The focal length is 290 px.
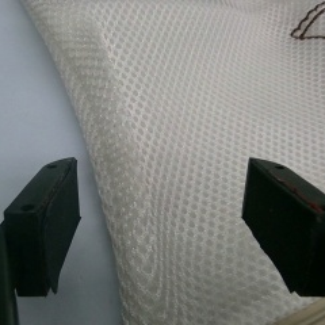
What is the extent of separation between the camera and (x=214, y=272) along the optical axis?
0.403 ft

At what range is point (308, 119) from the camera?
183mm

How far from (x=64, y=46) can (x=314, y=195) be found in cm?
14.4

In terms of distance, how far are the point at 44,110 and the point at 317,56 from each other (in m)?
0.180

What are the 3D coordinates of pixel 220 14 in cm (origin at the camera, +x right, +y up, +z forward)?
(4.1, 10.8, 21.6)

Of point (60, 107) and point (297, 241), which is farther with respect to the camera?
point (60, 107)

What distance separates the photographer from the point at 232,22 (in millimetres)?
215

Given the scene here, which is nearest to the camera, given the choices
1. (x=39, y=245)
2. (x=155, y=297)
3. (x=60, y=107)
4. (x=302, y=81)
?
(x=39, y=245)

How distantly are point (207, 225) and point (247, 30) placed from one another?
0.151 meters

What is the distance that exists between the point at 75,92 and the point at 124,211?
0.071 meters

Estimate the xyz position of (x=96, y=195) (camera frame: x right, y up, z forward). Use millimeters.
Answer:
(-30, -15, 129)

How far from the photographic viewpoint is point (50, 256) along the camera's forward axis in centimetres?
6.9

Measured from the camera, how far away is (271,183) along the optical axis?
0.087m

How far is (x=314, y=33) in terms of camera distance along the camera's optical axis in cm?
21.3

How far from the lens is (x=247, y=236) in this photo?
12.1 cm

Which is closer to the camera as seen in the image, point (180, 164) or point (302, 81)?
point (180, 164)

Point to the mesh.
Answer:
(198, 168)

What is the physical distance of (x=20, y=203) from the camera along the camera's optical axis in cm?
6.7
